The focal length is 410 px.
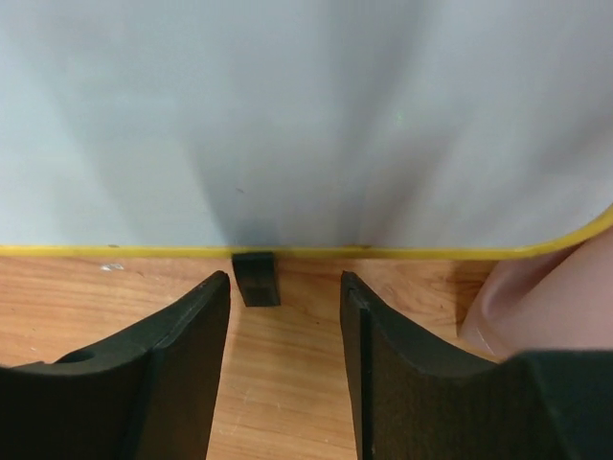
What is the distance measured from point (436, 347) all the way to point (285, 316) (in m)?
0.091

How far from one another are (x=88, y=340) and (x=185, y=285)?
0.151 ft

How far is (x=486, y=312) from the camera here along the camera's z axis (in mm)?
141

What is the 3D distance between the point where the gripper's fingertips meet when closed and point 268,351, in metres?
0.036

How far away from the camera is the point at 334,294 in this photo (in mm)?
166

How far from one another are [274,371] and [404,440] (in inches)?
4.33

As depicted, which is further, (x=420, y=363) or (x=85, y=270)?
(x=85, y=270)

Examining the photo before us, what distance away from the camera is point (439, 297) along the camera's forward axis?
16.6 centimetres

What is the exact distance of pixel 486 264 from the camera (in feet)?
0.546

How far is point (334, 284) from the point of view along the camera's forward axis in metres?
0.165

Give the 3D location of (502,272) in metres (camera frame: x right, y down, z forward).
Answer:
(0.070, 0.015, 0.147)

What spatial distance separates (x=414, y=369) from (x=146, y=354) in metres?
0.047

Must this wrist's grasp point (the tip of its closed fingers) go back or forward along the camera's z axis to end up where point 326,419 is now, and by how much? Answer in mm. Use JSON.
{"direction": "forward", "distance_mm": 20}

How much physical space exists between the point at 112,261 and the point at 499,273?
5.80 inches

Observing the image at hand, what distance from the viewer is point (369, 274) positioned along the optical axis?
0.166 metres

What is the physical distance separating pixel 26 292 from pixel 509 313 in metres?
0.181

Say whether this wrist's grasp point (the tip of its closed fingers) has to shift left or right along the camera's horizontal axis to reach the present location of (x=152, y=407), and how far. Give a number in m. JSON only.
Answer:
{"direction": "left", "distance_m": 0.020}

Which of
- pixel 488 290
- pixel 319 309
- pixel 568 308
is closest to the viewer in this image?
pixel 568 308

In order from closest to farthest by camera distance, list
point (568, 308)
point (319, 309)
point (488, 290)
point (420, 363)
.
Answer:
point (420, 363), point (568, 308), point (488, 290), point (319, 309)

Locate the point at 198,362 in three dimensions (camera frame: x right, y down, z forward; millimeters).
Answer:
(-28, 34, 105)

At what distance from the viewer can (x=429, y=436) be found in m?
0.057

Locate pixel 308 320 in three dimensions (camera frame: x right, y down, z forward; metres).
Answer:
(0.001, 0.036, 0.166)

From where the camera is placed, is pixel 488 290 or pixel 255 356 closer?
pixel 488 290

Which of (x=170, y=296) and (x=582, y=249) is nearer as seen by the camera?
(x=582, y=249)

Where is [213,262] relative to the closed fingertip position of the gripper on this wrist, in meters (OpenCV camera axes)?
(-0.029, -0.006, 0.015)

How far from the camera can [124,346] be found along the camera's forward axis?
0.081 meters

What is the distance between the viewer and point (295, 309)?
0.166 metres
